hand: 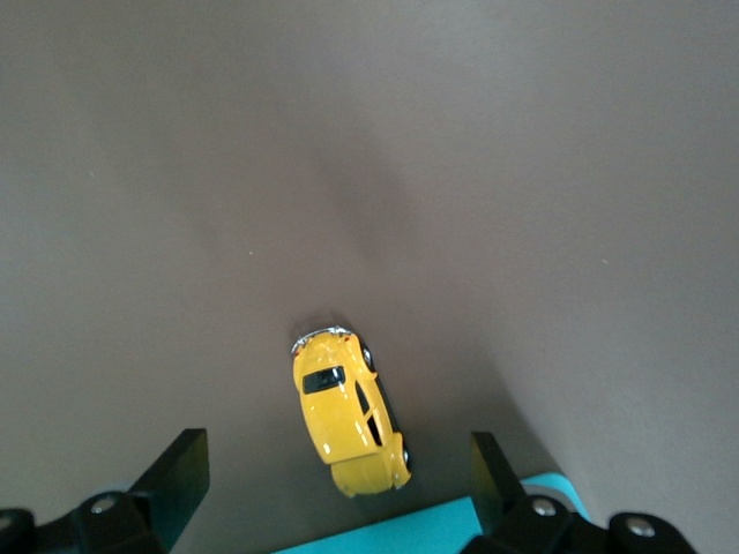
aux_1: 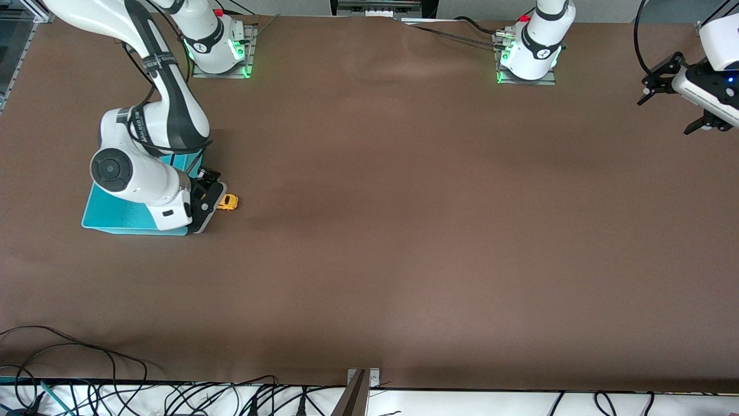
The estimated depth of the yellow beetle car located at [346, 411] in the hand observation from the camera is 24.9 centimeters.
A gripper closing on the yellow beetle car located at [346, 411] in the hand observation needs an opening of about 5.1 centimeters.
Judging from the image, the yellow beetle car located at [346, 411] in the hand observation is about 10.4 centimeters long.
